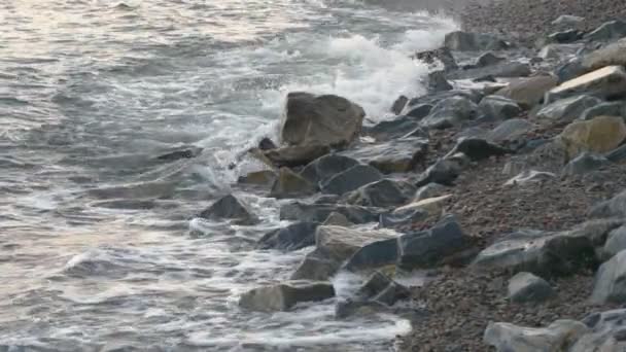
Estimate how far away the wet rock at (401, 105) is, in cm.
2546.9
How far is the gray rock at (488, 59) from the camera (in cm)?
2887.5
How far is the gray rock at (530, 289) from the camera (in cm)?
1226.6
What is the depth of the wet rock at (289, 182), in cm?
1896.9
